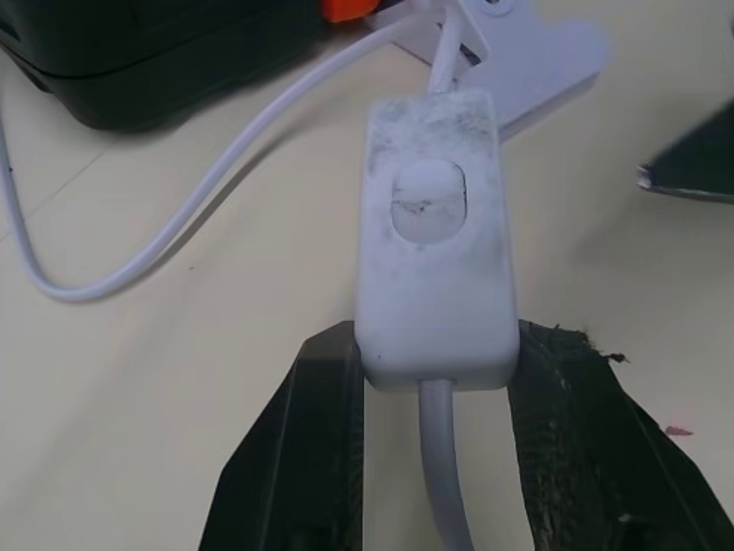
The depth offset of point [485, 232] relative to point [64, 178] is -14.8 centimetres.
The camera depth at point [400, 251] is 8.8 centimetres.
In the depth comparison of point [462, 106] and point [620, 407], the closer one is point [620, 407].
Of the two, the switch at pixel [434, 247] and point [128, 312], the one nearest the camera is the switch at pixel [434, 247].
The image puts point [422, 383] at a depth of 8.5 centimetres.
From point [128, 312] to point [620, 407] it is 16.7 centimetres.
